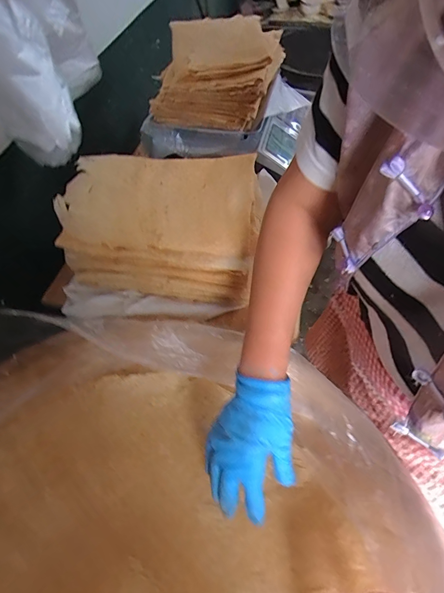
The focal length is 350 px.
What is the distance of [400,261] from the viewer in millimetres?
259

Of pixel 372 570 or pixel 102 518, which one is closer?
pixel 372 570

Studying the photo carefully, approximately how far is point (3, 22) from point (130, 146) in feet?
1.871

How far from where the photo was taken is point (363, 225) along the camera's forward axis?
27.4cm

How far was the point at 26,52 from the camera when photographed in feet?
1.553

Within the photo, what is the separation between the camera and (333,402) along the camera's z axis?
0.431 metres

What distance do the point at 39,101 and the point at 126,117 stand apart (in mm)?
482

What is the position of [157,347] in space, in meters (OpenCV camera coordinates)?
(-0.091, 0.072, 0.489)

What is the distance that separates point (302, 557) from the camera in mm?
404

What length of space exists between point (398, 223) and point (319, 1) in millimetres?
2172

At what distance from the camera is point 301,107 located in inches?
32.78

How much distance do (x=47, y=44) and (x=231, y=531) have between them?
2.343 feet

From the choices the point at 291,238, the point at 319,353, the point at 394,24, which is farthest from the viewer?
the point at 319,353

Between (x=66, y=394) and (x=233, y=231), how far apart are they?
1.133ft

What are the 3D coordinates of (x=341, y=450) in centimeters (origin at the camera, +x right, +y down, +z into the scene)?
(14.9, 19.2, 43.0)

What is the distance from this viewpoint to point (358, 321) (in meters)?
0.464

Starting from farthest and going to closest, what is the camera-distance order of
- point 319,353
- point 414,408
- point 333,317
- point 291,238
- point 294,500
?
point 319,353
point 333,317
point 294,500
point 291,238
point 414,408

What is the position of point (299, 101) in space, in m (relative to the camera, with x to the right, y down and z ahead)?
(0.189, -0.477, 0.842)

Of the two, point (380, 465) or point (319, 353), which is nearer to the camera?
point (380, 465)

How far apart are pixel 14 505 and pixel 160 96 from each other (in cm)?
71.1

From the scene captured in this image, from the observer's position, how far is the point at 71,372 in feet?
1.693

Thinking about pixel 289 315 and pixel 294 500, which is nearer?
pixel 289 315

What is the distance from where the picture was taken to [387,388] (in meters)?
0.400
